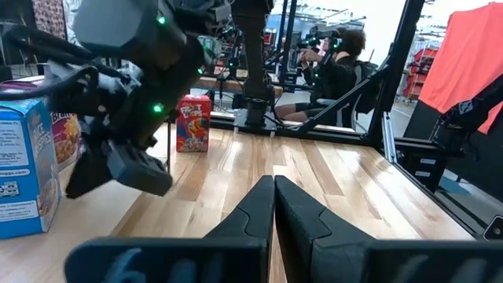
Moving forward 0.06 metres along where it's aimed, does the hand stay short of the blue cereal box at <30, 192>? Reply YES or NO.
YES

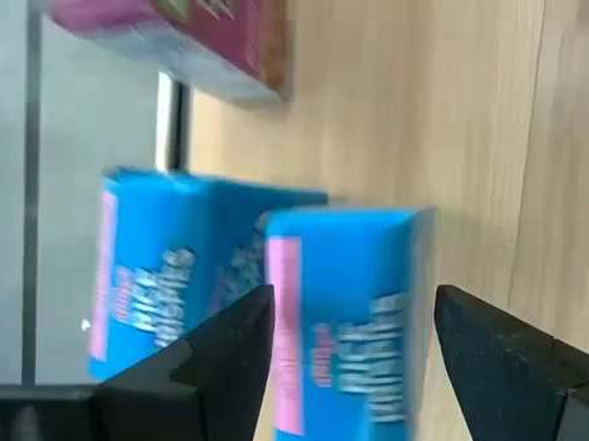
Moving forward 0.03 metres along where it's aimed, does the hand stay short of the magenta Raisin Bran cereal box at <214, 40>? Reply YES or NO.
YES

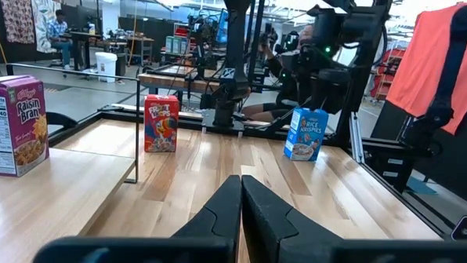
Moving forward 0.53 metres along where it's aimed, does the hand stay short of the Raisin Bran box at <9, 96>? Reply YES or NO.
NO

